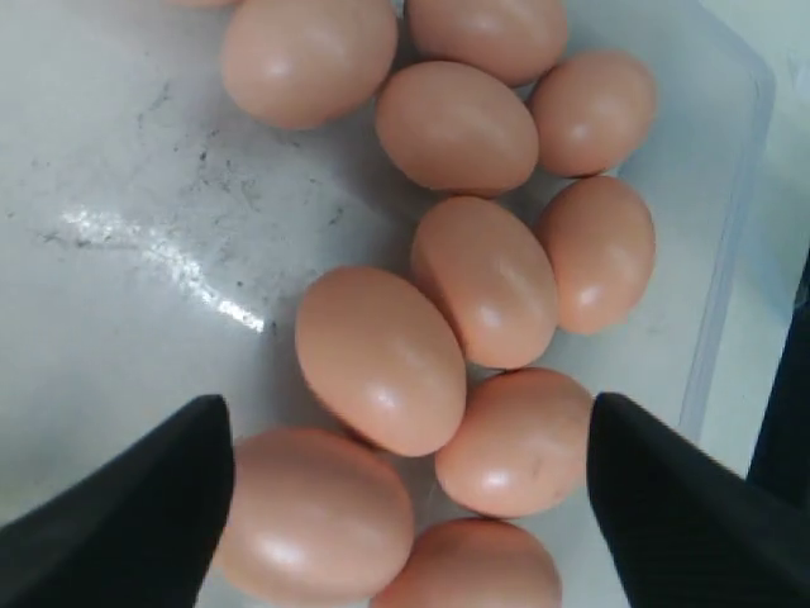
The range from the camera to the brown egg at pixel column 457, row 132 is 7.5 in.
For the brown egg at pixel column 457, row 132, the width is 2.0 in.
